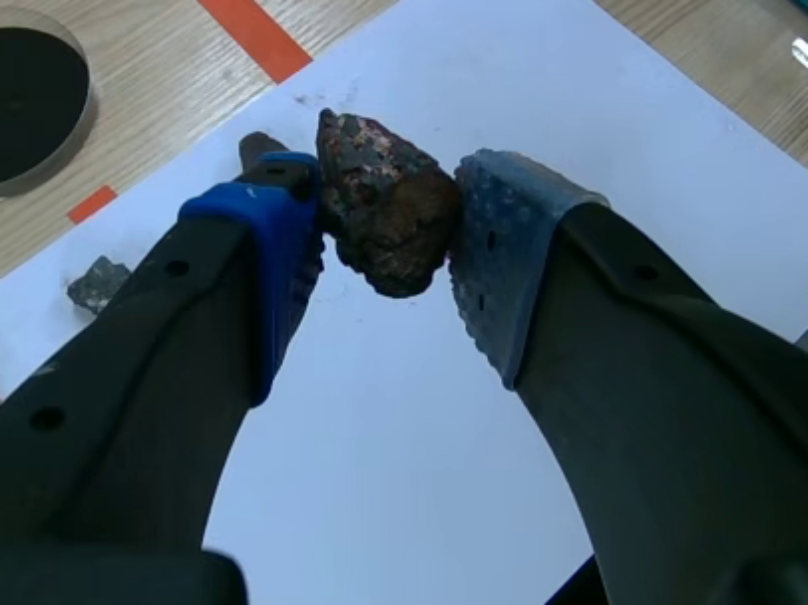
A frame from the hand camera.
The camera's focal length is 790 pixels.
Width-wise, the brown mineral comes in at 2.6 centimeters.
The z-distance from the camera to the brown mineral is 12.9 centimeters.
